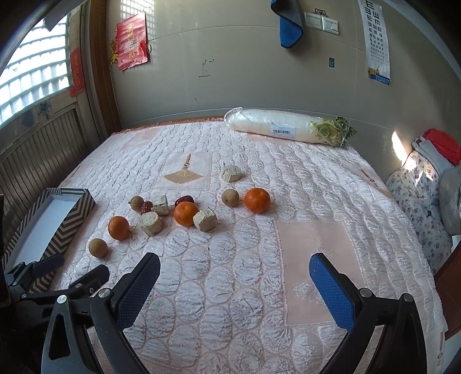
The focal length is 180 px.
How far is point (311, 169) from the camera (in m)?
0.313
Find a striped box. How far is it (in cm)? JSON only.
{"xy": [88, 204], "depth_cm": 24.6}
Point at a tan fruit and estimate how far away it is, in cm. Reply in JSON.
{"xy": [98, 247], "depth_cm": 17.8}
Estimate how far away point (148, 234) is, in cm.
21.3
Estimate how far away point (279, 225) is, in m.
0.221
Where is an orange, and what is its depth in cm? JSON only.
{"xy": [256, 200], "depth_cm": 22.5}
